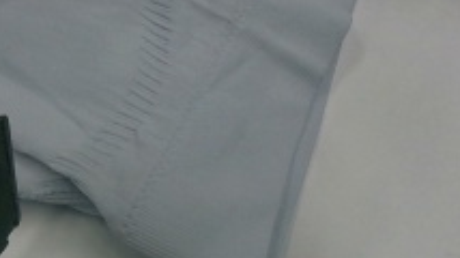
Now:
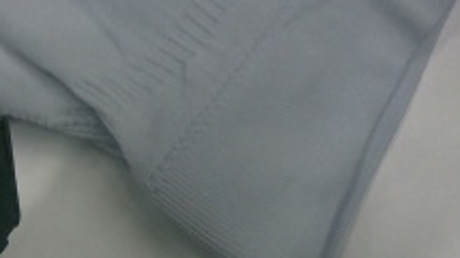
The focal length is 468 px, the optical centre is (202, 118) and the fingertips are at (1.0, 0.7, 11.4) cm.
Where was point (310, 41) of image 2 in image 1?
[232, 98]
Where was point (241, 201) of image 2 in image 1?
[197, 230]
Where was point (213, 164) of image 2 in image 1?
[171, 205]
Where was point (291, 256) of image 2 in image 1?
out of view
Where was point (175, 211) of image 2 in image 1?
[146, 247]
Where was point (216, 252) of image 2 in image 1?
out of view
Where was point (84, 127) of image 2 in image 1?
[61, 195]
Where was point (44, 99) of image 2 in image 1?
[24, 177]
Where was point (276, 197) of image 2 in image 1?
[224, 223]
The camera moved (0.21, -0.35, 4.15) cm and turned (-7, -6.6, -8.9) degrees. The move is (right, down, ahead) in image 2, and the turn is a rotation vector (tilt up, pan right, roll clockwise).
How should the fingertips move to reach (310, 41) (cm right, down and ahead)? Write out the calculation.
In image 1: (232, 98)
Lens distortion: small
With the camera's turn undone = (232, 98) rotated by (7, 6.6, 8.9) degrees = (295, 49)
Disparity in x = 295 - 310 = -15 px
Pixels from centre = 295 - 202 = 93 px
Depth = (focal length * move right - pixels from centre * move ahead) / disparity = (468 * 0.21 - 93 * 4.15) / (-15) = (98.28 - 385.95) / (-15) = -287.67 / (-15) = 19.2 cm
Right of the camera = (x - centre x) * depth / focal length = (310 - 202) * 19.2 / 468 = 4.4 cm
Down from the camera = (y - centre y) * depth / focal length = (41 - 118) * 19.2 / 468 = -3.2 cm
From the fingertips = (right, down, depth) - fingertips = (4.4, -3.2, 19.2) - (1.0, 0.7, 11.4) = (3.4, -3.9, 7.8) cm
If I closed now, would that point be between the fingertips? no
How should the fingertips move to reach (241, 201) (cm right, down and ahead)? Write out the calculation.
In image 1: (197, 230)
Lens distortion: small
With the camera's turn undone = (197, 230) rotated by (7, 6.6, 8.9) degrees = (238, 173)
Disparity in y = 173 - 201 = -28 px
Pixels from centre = 173 - 118 = 55 px
Depth = (focal length * move down - pixels from centre * move ahead) / disparity = (468 * (-0.35) - 55 * 4.15) / (-28) = (-163.8 - 228.25) / (-28) = -392.05 / (-28) = 14.0 cm
Right of the camera = (x - centre x) * depth / focal length = (241 - 202) * 14.0 / 468 = 1.2 cm
Down from the camera = (y - centre y) * depth / focal length = (201 - 118) * 14.0 / 468 = 2.5 cm
From the fingertips = (right, down, depth) - fingertips = (1.2, 2.5, 14.0) - (1.0, 0.7, 11.4) = (0.2, 1.8, 2.6) cm
If I closed now, would that point be between the fingertips? no
